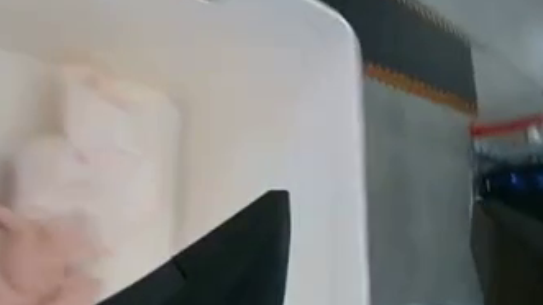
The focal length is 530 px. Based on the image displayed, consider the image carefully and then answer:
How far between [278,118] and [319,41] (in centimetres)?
7.7

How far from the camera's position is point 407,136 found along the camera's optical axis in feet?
8.010

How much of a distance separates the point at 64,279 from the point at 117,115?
0.145 metres

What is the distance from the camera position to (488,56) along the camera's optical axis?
3.189 m

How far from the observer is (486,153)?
3.040 metres

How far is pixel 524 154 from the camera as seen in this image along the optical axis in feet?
9.892

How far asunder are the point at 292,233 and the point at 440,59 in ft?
8.346

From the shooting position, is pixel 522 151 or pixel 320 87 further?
pixel 522 151

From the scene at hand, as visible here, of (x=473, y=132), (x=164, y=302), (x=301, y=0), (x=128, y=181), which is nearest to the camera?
(x=164, y=302)

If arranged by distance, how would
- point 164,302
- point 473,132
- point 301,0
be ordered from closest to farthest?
point 164,302 < point 301,0 < point 473,132

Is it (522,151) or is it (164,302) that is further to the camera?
(522,151)

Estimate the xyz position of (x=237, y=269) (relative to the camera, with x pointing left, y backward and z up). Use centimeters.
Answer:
(0.5, -7.5, -1.6)

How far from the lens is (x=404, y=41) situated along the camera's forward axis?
2.492 metres

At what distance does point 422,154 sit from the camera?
8.271ft

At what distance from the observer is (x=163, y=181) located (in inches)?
20.33

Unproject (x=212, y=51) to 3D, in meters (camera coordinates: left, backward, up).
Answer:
(0.048, -0.449, 0.085)

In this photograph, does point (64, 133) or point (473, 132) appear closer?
point (64, 133)

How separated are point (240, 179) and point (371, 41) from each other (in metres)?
1.915

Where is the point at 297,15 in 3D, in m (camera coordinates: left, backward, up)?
(-0.020, -0.392, 0.102)

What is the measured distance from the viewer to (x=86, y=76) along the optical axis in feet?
1.534

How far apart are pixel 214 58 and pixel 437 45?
250.8cm

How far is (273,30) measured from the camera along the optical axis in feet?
1.352

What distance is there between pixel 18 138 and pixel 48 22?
0.320ft
